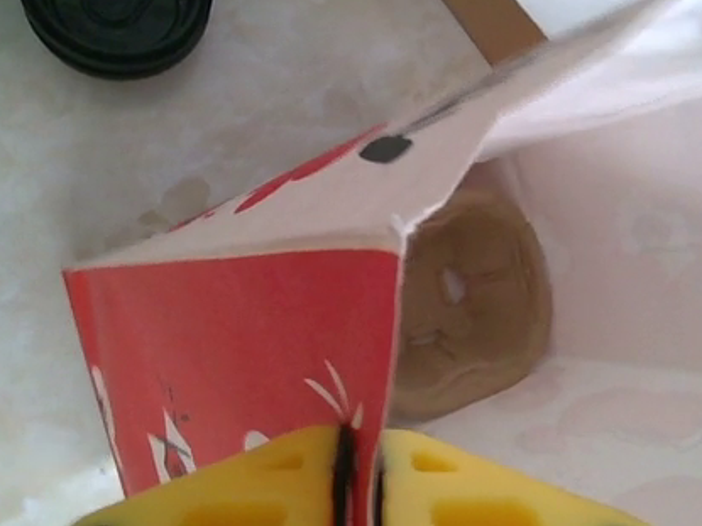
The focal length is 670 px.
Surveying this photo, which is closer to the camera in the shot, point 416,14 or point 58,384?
point 58,384

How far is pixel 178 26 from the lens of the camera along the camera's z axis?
32.2 centimetres

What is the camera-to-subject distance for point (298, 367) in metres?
0.095

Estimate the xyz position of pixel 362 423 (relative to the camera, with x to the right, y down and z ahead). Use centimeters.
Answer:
(0.1, 2.0, 8.4)

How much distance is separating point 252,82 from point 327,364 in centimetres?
30.2

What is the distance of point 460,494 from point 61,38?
0.298m

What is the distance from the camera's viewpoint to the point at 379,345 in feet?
0.240

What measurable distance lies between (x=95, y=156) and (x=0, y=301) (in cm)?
8.4

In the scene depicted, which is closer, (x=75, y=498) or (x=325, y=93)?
(x=75, y=498)

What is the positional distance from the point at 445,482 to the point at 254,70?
12.68 inches

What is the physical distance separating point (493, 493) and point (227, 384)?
0.062 m

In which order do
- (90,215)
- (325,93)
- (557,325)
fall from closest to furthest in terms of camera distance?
(557,325) < (90,215) < (325,93)

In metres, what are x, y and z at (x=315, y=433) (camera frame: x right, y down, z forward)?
(-0.005, 0.022, 0.088)

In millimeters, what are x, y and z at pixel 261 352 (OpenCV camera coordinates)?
(-14, 14, 105)

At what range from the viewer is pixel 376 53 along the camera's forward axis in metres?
0.385

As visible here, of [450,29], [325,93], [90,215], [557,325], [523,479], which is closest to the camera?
[523,479]

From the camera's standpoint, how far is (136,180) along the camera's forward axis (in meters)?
0.341

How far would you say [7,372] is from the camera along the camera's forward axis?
320mm

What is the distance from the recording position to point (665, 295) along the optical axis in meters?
0.262

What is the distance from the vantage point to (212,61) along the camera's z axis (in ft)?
1.166

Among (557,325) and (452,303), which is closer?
(557,325)

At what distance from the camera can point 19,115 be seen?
326 millimetres

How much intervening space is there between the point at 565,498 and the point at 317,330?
0.035 metres
